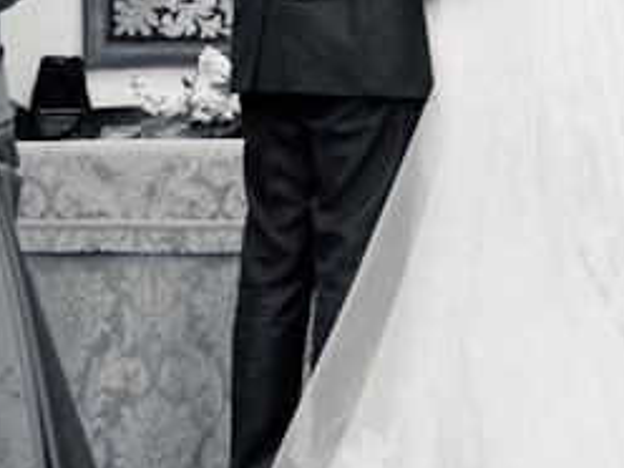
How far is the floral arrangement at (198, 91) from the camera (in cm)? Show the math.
Endpoints: (141, 120), (237, 120)
Physical span ≈ 25.3 cm
Span in the image = 237 - 141 = 96 px
Focal length ≈ 2290 px
Distance = focal length × physical span / span in the image = 2290 × 25.3 / 96 = 603.5 cm
